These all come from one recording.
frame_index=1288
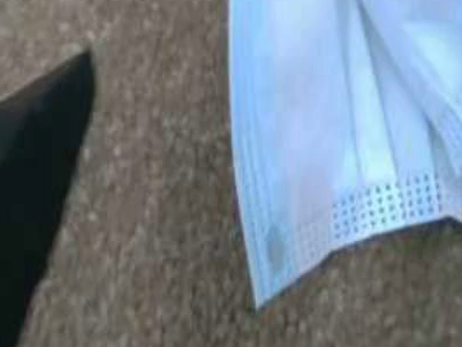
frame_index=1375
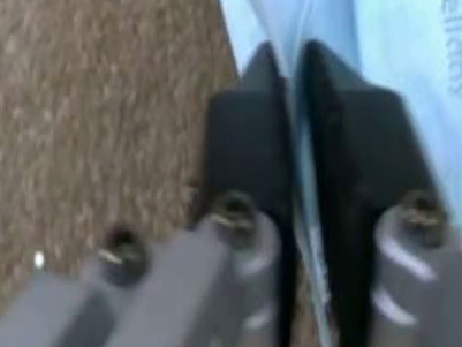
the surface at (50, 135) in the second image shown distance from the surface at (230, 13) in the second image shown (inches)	2.1
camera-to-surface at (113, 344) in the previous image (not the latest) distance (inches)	5.5
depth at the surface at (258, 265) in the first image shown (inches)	5.5
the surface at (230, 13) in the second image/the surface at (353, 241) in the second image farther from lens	surface at (230, 13) in the second image
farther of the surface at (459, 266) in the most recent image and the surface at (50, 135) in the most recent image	surface at (50, 135) in the most recent image
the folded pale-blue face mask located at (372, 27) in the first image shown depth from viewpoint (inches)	5.8
